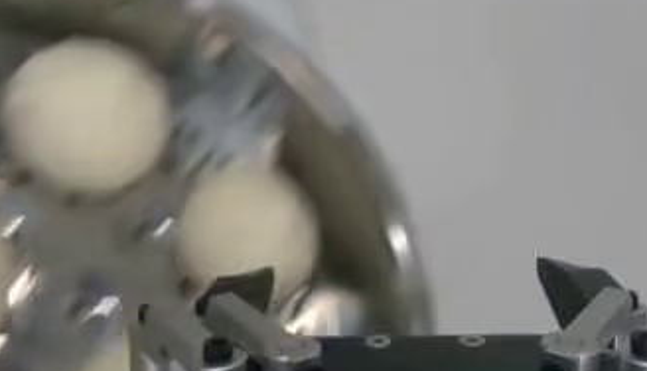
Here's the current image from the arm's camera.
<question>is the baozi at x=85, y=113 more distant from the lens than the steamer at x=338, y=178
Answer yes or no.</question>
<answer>no</answer>
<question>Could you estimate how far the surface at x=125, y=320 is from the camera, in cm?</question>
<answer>about 31.3 centimeters</answer>
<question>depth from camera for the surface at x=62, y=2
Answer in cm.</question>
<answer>about 32.4 centimeters</answer>
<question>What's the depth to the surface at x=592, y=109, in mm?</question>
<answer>about 453 millimeters</answer>
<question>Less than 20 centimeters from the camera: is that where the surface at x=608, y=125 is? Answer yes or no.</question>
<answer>no</answer>
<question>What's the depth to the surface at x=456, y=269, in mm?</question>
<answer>about 546 millimeters</answer>
